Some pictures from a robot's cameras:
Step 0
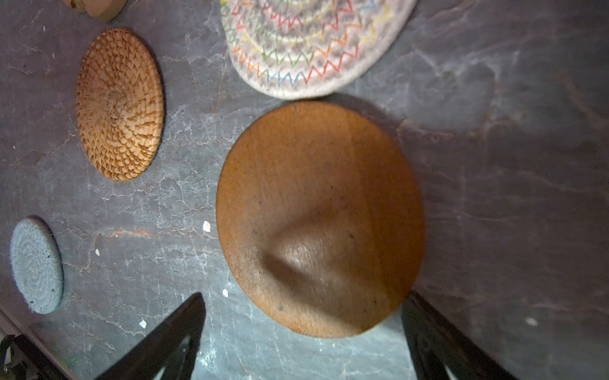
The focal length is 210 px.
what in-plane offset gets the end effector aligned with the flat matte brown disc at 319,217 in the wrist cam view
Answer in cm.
Translate 1.0 cm right and 2.8 cm up.
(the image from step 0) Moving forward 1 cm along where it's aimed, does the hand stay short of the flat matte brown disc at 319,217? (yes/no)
Yes
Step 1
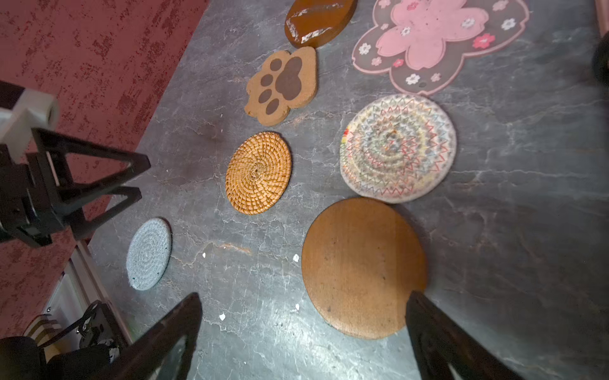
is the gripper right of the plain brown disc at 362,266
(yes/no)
No
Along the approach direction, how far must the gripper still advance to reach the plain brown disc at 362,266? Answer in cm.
The plain brown disc at 362,266: 7.5 cm.
